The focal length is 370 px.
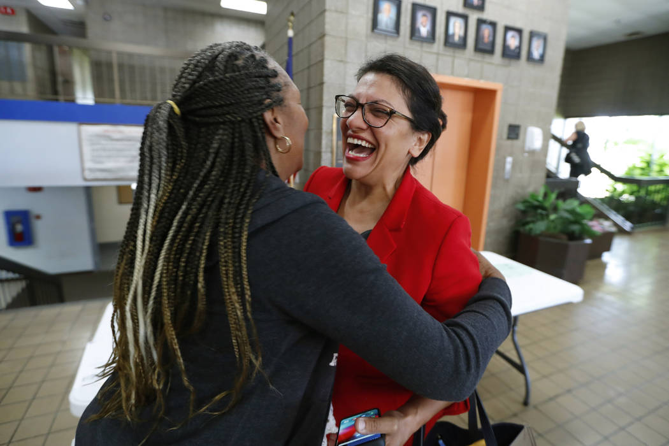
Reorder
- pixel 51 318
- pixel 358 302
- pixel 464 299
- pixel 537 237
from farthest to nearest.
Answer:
pixel 537 237
pixel 51 318
pixel 464 299
pixel 358 302

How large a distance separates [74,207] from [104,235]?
1767 millimetres

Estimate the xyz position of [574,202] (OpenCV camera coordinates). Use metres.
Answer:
(2.90, -0.25, 4.50)

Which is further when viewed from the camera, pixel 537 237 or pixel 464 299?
pixel 537 237

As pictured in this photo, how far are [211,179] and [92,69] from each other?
9.79 m

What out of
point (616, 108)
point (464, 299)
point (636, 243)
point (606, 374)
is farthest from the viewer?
point (616, 108)

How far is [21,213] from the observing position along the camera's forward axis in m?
6.21

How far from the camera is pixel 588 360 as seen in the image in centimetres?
293

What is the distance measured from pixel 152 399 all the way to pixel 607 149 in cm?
1214

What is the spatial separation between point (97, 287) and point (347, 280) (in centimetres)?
735

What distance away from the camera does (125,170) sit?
4.05 meters

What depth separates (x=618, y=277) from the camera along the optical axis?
4719 mm

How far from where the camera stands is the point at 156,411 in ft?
2.29

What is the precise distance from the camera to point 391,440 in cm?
86

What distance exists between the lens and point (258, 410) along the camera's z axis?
0.68 metres

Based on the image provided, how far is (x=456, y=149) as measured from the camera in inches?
174

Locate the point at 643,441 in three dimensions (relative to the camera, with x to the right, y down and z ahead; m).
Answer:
(1.79, 1.26, 2.16)

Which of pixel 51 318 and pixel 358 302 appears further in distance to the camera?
pixel 51 318

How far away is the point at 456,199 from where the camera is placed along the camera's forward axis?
4.62 metres

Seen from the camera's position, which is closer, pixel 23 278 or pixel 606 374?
pixel 606 374

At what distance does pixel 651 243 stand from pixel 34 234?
10.5m

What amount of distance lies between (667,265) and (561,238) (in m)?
2.16

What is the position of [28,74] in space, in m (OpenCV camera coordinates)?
(-4.50, -2.19, 5.47)
